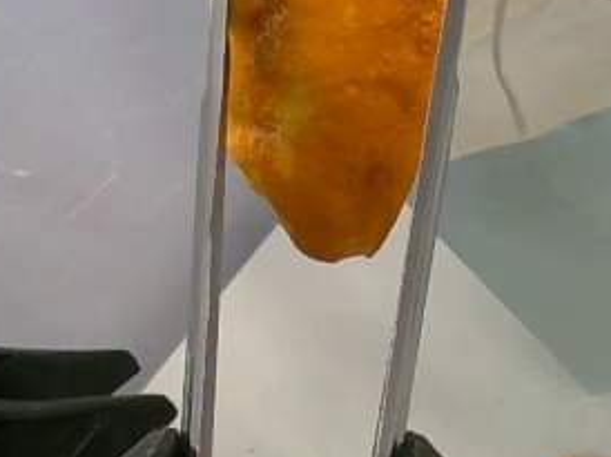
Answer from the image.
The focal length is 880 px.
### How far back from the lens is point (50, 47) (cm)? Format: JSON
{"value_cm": 69.7}

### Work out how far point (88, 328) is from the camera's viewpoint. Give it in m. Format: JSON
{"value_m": 0.809}

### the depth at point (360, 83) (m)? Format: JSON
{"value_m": 0.145}

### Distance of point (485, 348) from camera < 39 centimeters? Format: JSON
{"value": false}

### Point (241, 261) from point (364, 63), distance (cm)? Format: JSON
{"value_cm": 72.2}

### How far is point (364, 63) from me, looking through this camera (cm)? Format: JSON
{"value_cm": 14.4}

